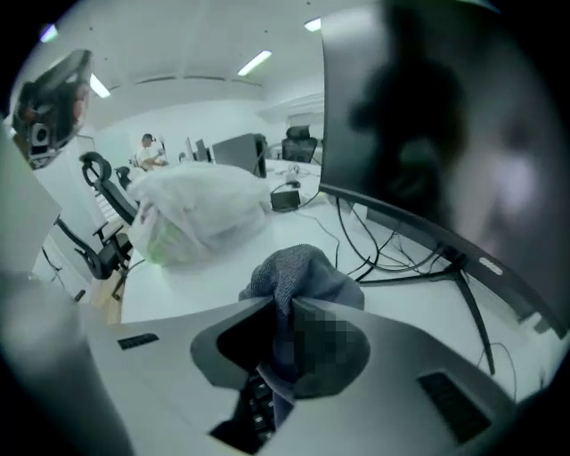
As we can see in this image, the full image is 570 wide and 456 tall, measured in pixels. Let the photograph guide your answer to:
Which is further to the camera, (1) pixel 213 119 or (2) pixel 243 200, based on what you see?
(1) pixel 213 119

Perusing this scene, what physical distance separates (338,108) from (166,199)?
310 mm

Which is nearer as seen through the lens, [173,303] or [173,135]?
[173,303]

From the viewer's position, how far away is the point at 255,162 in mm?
616

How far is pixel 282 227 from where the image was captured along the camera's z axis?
341mm

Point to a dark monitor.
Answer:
(419, 134)

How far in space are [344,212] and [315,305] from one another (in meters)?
0.331

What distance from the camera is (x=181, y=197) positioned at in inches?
7.43

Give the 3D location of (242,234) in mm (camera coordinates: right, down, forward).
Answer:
(-94, 13, 292)

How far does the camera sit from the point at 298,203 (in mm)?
409

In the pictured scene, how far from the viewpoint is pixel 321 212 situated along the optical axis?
0.392m

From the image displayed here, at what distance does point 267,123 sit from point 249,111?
2.353ft

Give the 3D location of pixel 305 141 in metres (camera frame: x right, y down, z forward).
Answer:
(0.241, -1.020, 1.395)

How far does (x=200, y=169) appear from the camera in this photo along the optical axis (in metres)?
0.218

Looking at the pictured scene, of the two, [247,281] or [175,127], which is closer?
[247,281]

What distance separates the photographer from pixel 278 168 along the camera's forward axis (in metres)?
0.952

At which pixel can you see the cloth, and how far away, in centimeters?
(298, 272), 10.2 centimeters

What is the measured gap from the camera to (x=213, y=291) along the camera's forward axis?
7.78 inches

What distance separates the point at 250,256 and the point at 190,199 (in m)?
0.153
